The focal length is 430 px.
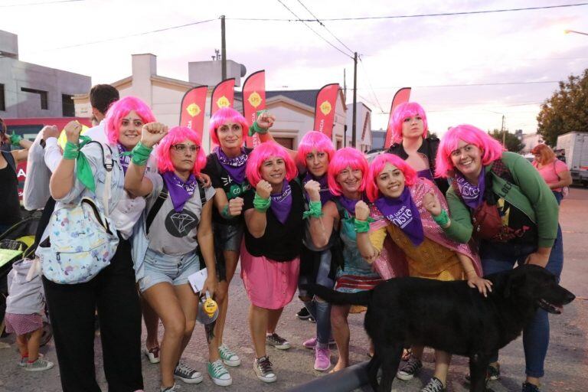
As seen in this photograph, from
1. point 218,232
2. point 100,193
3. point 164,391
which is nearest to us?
point 100,193

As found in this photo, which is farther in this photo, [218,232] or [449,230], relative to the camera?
[218,232]

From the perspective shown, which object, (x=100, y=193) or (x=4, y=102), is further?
(x=4, y=102)

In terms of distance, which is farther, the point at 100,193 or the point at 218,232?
the point at 218,232

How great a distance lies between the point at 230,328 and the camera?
4195 mm

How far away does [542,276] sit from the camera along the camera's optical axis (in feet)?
8.18

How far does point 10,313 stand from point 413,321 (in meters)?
3.04

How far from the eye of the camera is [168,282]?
2889 millimetres

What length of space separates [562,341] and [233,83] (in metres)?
13.6

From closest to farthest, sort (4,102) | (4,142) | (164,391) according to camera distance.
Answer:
1. (164,391)
2. (4,142)
3. (4,102)

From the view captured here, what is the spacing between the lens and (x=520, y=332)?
2.63 metres

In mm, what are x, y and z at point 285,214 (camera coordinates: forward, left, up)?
(3162, 60, -139)

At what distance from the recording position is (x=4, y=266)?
363cm

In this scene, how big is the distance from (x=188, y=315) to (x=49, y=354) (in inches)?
61.5

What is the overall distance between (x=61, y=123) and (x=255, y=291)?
8149 millimetres

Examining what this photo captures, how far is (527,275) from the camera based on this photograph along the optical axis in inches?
98.9

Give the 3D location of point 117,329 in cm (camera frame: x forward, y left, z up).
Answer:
(251, 104, -79)

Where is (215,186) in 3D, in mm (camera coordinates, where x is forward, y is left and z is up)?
(3240, 598, 73)

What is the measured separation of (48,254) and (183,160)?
3.33ft

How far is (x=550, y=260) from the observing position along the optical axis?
2910 millimetres

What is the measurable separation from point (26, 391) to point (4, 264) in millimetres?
1149

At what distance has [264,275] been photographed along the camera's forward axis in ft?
10.7

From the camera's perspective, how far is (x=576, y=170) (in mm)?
24719
